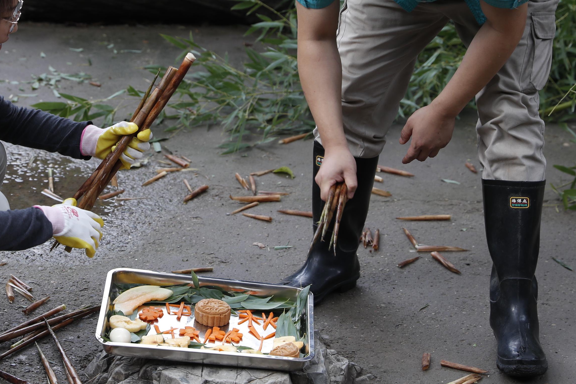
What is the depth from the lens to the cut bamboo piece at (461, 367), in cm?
255.1
